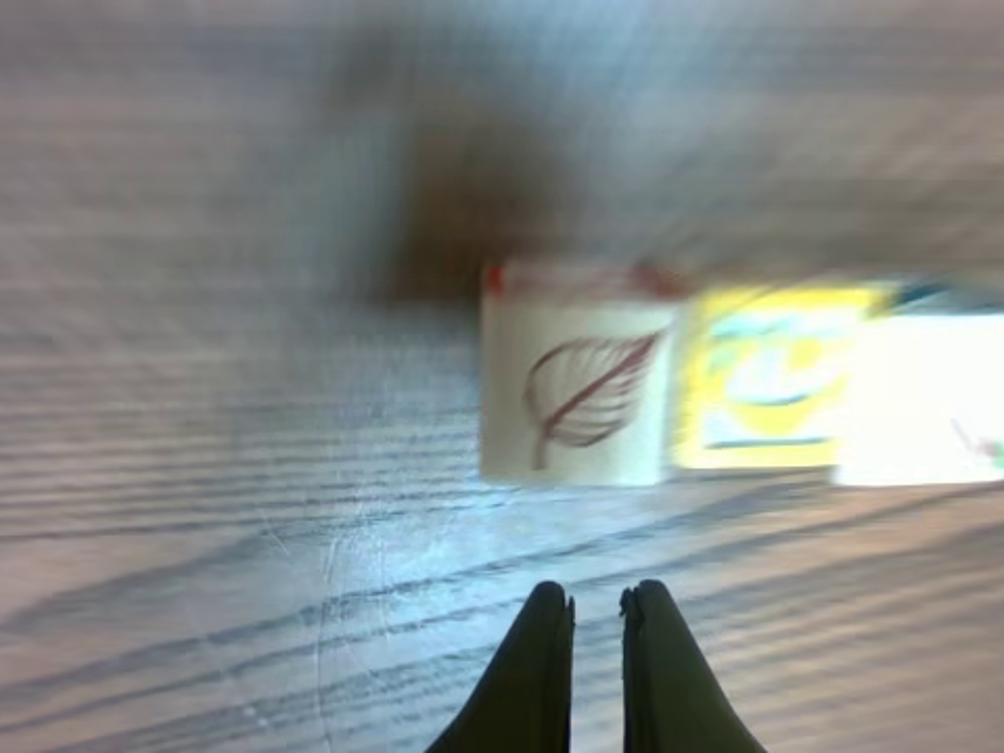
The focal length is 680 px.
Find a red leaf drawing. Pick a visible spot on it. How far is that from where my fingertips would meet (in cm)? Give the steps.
Where the fingertips would meet: pixel (584, 619), depth: about 9.5 cm
Red leaf drawing: pixel (584, 379), depth: about 10.1 cm
Forward = object depth - fingertip depth = 10.1 - 9.5 = 0.6 cm
Right of the fingertips: about 0.0 cm
Down from the fingertips: about -3.4 cm
Total distance = sqrt(forward^2 + right^2 + down^2) = sqrt(0.6^2 + 0.0^2 + (-3.4)^2) = 3.5 cm
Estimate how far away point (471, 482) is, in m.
0.14
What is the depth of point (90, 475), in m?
0.13
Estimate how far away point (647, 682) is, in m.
0.07
